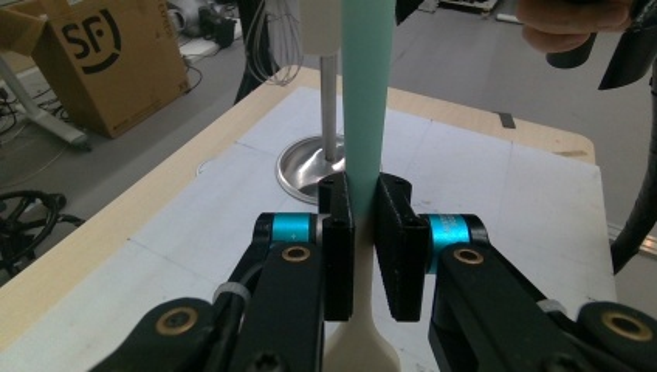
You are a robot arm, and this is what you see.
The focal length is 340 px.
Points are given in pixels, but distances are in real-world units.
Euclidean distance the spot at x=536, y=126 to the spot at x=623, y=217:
0.961 m
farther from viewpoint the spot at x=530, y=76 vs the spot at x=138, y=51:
the spot at x=530, y=76
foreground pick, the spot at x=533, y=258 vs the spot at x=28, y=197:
the spot at x=533, y=258
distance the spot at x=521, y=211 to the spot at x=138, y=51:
1.646 m
